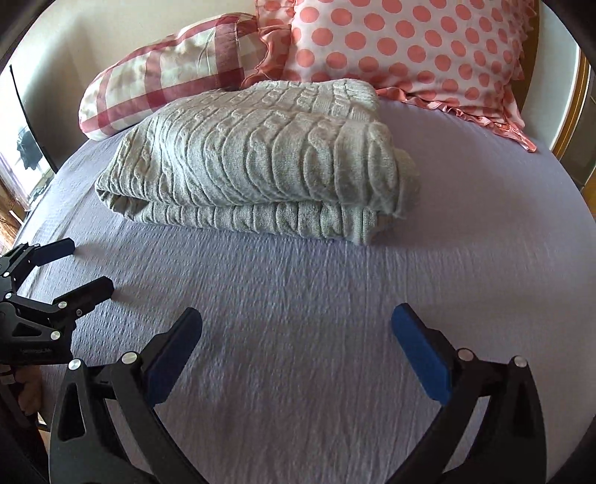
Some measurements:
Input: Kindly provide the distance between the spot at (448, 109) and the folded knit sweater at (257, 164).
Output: Taking depth into account, the spot at (448, 109) and the folded knit sweater at (257, 164) are 354 mm apart.
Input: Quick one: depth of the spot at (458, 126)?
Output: The estimated depth of the spot at (458, 126) from the camera is 238 mm.
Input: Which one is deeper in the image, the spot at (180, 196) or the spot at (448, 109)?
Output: Of the two, the spot at (448, 109) and the spot at (180, 196), the farther is the spot at (448, 109).
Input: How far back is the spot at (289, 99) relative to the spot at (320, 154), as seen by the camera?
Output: The additional distance from the camera to the spot at (289, 99), beyond the spot at (320, 154), is 63 mm.
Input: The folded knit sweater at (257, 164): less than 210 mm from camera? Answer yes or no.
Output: yes
